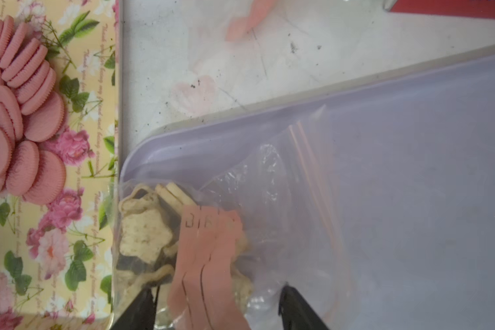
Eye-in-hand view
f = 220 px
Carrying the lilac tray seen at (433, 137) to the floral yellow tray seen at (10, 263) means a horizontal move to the left in the frame.
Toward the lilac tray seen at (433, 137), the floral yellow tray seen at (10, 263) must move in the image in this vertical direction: up.
